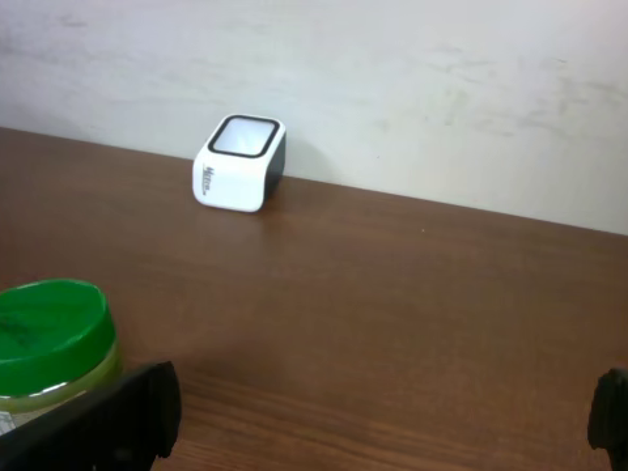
* **the ribbed green lid lateral offset:** 18 cm to the left
